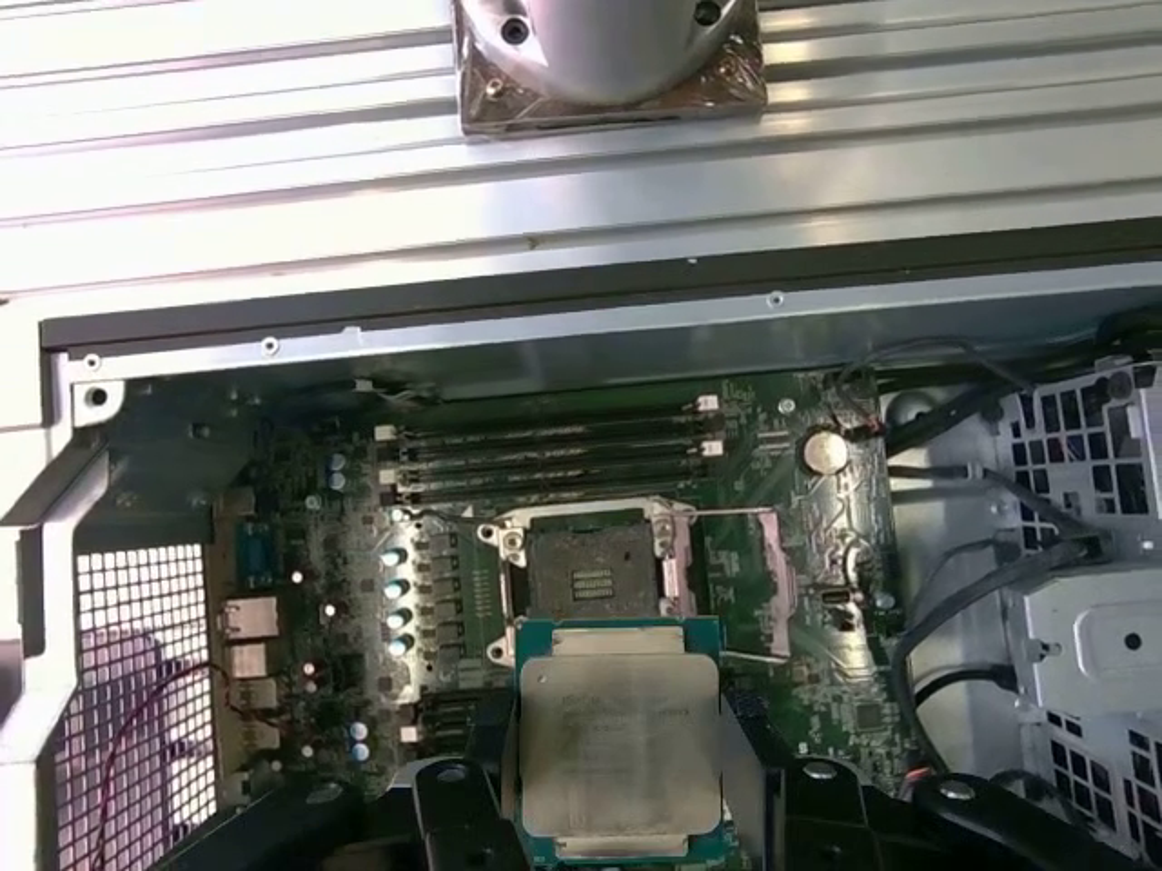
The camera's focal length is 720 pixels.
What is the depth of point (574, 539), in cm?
33.5
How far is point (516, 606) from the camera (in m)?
0.333
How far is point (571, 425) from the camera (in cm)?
34.0
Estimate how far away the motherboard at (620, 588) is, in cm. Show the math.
Actual span ≈ 30.0 cm
Endpoints: (227, 603), (895, 579)
Span in the image = √((895 − 227)² + (603 − 579)²) = 668 px
Distance = focal length × actual span / span in the image = 720 × 30.0 / 668 = 32.3 cm
